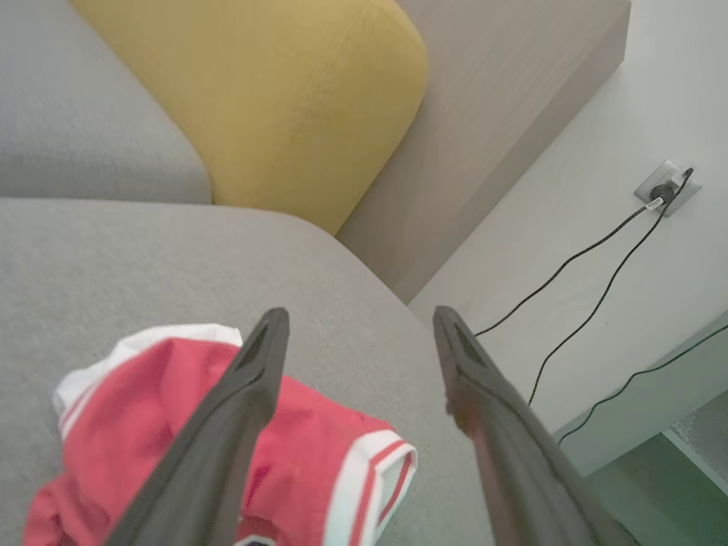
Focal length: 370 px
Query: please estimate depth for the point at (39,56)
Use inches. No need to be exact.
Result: 18 inches
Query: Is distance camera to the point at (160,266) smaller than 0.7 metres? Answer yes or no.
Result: yes
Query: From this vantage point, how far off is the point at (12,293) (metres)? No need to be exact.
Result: 0.20 metres
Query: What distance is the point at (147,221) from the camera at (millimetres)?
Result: 325 millimetres
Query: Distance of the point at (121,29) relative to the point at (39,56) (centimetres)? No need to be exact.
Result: 20 centimetres
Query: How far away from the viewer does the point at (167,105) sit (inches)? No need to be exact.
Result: 23 inches
